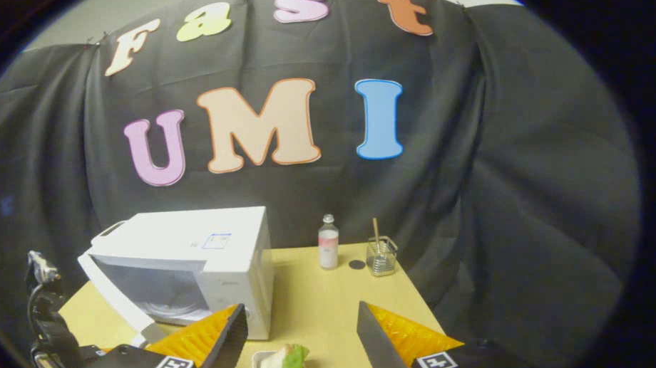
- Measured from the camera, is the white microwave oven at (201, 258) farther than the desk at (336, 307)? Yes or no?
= no
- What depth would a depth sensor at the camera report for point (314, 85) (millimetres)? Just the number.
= 663
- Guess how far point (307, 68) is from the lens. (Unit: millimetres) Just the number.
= 647
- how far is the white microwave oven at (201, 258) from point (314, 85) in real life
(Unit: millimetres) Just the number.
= 626
